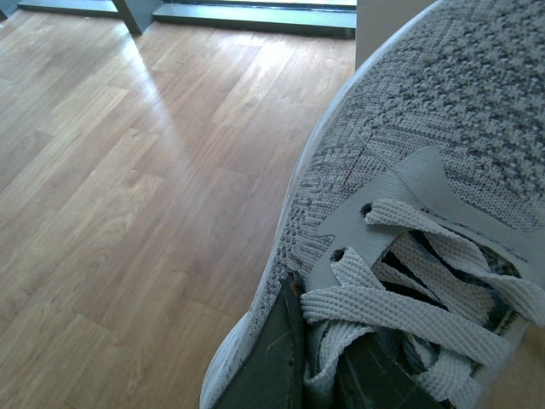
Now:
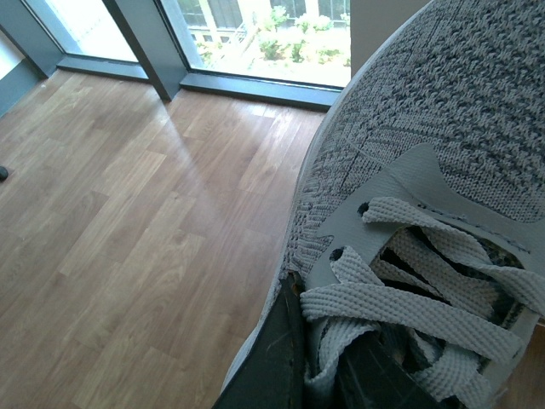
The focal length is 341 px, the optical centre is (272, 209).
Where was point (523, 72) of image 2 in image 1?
moved
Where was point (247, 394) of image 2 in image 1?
on the gripper
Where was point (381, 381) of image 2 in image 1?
on the gripper
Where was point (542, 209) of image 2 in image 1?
moved
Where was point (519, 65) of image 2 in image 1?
moved
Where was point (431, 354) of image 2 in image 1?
on the gripper
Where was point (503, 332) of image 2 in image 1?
on the gripper
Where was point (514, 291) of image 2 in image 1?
on the gripper
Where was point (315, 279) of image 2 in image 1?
on the gripper
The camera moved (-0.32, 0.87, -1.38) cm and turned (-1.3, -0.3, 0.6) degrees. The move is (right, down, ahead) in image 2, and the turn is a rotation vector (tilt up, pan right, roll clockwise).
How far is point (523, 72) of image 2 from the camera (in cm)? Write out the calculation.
Match in image 1: it moved, so can't triangulate
Depth ~ 8.9 cm
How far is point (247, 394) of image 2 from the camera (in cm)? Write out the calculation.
Match in image 1: it moves with the camera, so can't triangulate
Depth ~ 5.7 cm
